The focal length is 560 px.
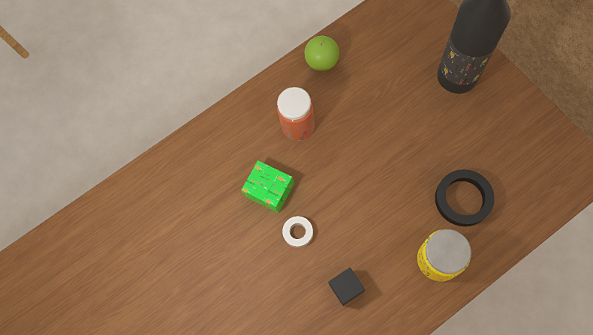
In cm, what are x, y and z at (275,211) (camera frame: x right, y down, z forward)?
(-4.2, 8.9, 112.2)

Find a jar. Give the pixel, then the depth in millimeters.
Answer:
(443, 255), 974 millimeters

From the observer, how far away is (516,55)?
1.412 m

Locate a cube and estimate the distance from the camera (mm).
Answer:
(346, 286), 1021 mm

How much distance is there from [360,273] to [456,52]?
0.458 m

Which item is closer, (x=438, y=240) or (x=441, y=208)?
(x=438, y=240)

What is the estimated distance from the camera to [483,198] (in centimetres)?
109.2

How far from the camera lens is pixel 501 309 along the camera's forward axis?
1665 mm

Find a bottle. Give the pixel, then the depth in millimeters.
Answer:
(473, 39), 980 millimeters

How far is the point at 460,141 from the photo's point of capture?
1144 millimetres

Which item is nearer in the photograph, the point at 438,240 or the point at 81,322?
the point at 438,240

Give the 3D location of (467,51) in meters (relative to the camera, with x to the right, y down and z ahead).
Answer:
(0.313, -0.213, 1.020)

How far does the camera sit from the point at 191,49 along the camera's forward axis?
2.018m

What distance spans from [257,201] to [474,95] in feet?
1.670

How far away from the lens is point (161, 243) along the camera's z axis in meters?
1.121

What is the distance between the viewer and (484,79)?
1.183 m

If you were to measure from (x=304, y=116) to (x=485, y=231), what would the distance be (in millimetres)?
418

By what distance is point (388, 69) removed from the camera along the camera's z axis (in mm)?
1207

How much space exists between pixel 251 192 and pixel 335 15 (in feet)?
3.715
